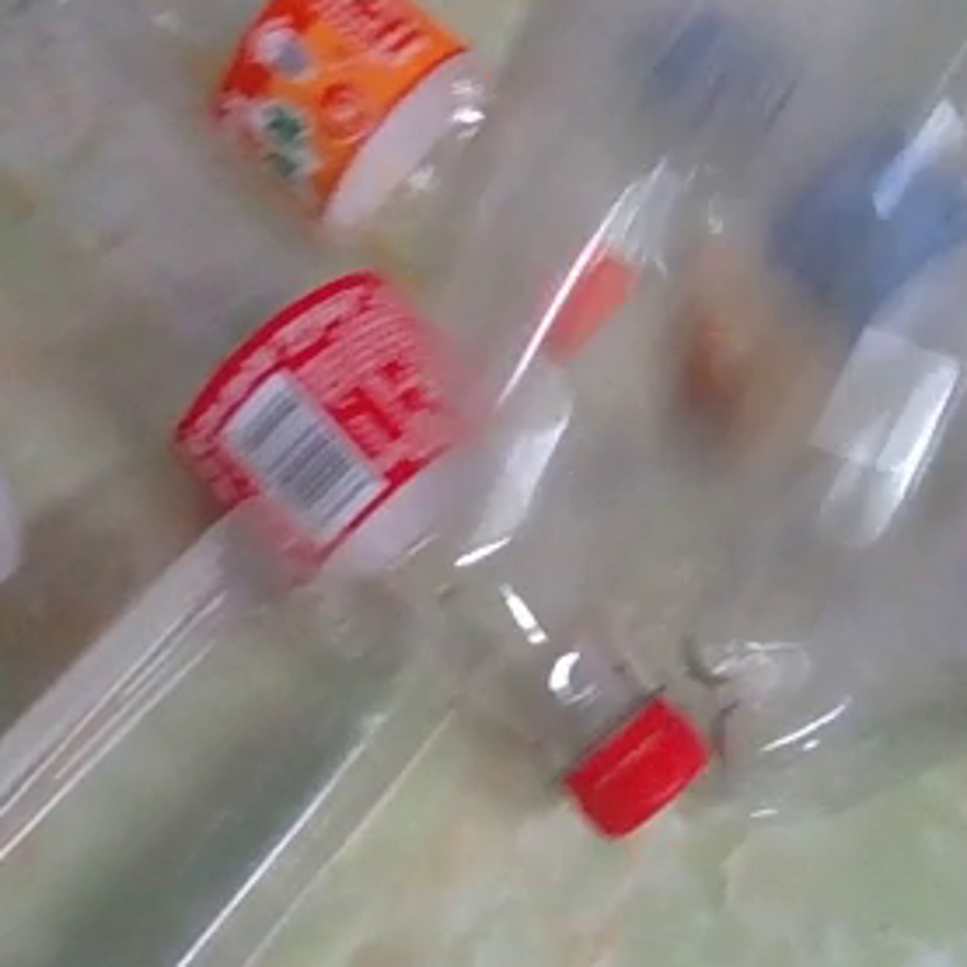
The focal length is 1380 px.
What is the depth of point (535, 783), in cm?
31.9
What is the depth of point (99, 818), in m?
0.290
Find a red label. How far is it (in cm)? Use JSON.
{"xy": [312, 427], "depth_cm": 28.2}
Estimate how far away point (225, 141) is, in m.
0.379
